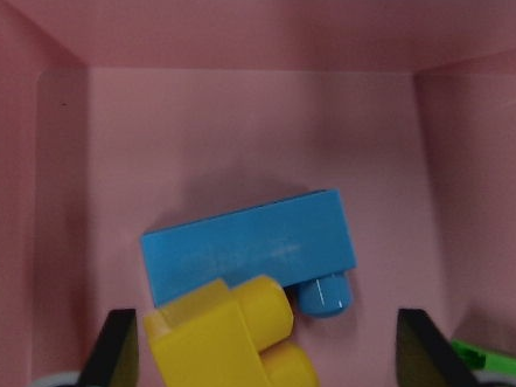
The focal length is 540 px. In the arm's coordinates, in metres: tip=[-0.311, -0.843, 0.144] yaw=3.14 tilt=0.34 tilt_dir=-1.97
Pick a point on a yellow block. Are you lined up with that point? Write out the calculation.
Yellow block: pixel (208, 337)
Going straight down, the gripper lands at: (235, 298)
Offset right in the image ≈ -0.012 m
Offset up in the image ≈ -0.015 m
Image right, in the arm's axes = (cos(yaw), sin(yaw)) = (cos(3.14), sin(3.14)) = (-1.000, 0.002)
Image up, in the arm's axes = (-sin(yaw), cos(yaw)) = (-0.002, -1.000)
Move = offset right · image right + offset up · image up = -0.012 · (-1.000, 0.002) + (-0.015) · (-0.002, -1.000) = (0.012, 0.015) m
Goal = tip + move = (-0.311, -0.843) + (0.012, 0.015) = (-0.299, -0.828) m
Length of the move = √(0.012² + 0.015²) = 0.019 m
Lined up (within 0.02 m)? 0.019 < 0.02, so yes
